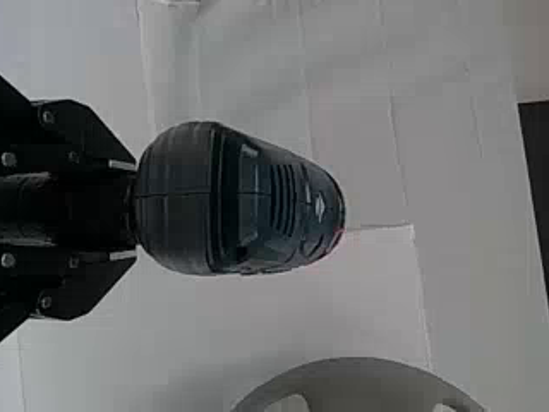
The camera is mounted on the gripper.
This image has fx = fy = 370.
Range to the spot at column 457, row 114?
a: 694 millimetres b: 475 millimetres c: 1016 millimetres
c
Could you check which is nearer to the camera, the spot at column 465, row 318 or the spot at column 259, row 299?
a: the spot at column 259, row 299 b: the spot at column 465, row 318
a
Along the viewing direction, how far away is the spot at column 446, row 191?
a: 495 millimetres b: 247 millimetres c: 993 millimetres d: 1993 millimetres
c
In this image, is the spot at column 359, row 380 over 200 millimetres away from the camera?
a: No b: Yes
b
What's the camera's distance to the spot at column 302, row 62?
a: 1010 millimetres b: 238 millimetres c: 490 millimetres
a
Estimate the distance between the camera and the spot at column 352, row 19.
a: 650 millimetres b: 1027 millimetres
b
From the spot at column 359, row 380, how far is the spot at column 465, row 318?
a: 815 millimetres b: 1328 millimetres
a
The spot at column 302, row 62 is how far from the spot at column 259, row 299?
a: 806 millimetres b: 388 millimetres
a
